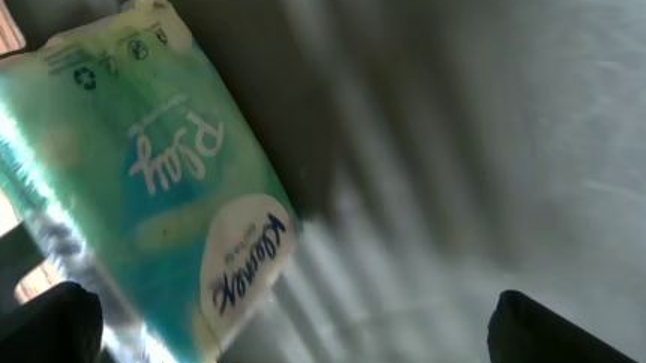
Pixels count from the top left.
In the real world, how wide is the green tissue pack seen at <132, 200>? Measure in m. 0.072 metres
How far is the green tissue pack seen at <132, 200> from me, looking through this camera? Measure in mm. 95 millimetres
